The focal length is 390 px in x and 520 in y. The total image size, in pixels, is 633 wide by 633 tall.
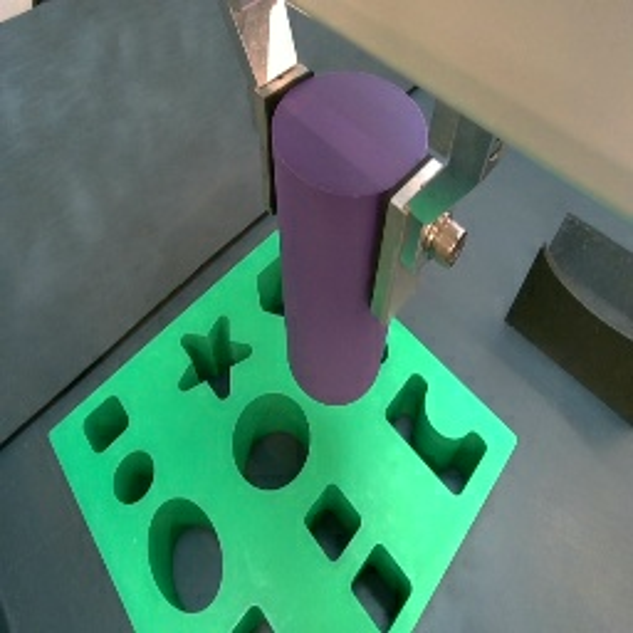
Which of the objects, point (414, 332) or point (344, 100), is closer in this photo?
point (344, 100)

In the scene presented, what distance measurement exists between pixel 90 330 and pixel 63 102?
5.66 inches

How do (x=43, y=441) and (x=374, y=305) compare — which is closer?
(x=374, y=305)

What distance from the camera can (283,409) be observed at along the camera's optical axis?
0.941 ft

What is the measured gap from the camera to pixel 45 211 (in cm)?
31.7

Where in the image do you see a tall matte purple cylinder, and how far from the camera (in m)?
[339, 248], 0.120 m

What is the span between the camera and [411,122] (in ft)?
0.40

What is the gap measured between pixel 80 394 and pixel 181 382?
116 millimetres

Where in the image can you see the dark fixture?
[582,297]

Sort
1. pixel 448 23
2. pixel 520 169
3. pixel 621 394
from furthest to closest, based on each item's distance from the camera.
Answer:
pixel 520 169, pixel 621 394, pixel 448 23

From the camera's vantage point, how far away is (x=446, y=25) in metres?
0.06

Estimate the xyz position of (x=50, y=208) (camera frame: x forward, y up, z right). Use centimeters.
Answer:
(31.9, 6.9, -21.5)

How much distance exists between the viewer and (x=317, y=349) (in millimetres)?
155

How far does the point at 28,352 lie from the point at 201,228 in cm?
16.8

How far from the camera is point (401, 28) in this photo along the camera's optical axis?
6.8cm

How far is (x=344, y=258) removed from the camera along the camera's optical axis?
122 mm

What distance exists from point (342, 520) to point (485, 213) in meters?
0.30

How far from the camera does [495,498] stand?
0.29 meters

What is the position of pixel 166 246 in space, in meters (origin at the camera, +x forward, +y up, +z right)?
(0.371, 0.053, -0.137)
